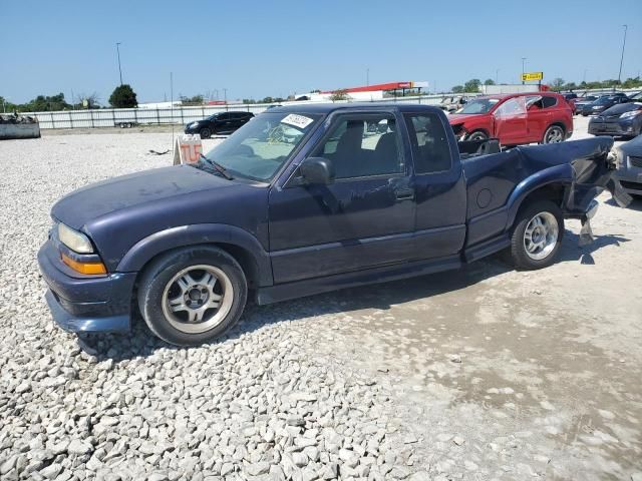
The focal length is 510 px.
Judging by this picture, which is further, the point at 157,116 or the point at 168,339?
the point at 157,116

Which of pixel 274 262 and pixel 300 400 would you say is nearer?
pixel 300 400

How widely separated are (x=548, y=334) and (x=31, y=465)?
3611 mm

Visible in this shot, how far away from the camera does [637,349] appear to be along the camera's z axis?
12.4ft

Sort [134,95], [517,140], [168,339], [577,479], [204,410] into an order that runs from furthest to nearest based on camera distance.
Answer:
[134,95]
[517,140]
[168,339]
[204,410]
[577,479]

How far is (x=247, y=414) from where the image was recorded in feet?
9.74

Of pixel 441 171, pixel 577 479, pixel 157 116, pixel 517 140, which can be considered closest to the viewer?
pixel 577 479

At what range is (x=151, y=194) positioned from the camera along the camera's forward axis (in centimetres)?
371

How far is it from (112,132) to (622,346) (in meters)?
35.6

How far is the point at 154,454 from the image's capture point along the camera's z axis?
2650 millimetres

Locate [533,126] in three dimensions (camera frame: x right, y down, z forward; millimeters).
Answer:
(6341, -3403, 15156)

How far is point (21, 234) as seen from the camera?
6914mm

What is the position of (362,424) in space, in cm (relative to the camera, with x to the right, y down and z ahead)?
(24, 105, 289)

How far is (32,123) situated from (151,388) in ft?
98.2

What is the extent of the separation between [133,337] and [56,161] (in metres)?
14.4

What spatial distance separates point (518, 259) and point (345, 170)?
7.68 ft

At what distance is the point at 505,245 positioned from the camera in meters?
5.13

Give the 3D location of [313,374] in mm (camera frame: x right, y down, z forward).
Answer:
(-50, 892, 3377)

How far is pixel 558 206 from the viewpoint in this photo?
5465 millimetres

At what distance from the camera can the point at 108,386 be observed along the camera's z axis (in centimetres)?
325

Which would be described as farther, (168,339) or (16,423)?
(168,339)

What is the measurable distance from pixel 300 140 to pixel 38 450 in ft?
8.76

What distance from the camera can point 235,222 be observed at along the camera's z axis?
3654mm
